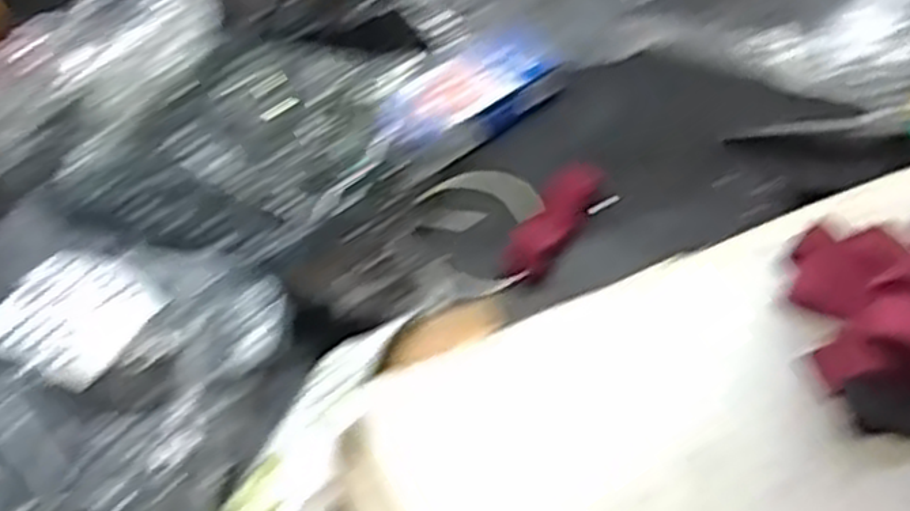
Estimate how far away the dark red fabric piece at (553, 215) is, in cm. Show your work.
Edges: (592, 166), (510, 278)
Real size ≈ 6.4 cm
Size in the image = √((592 - 510)² + (278 - 166)²) = 139 px
Focal length ≈ 970 px
Distance = focal length × real size / size in the image = 970 × 6.4 / 139 = 44.7 cm
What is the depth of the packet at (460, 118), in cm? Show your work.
Edges: (390, 154), (546, 53)
Real size ≈ 9.1 cm
Size in the image = √((546 - 390)² + (154 - 53)²) = 186 px
Distance = focal length × real size / size in the image = 970 × 9.1 / 186 = 47.5 cm
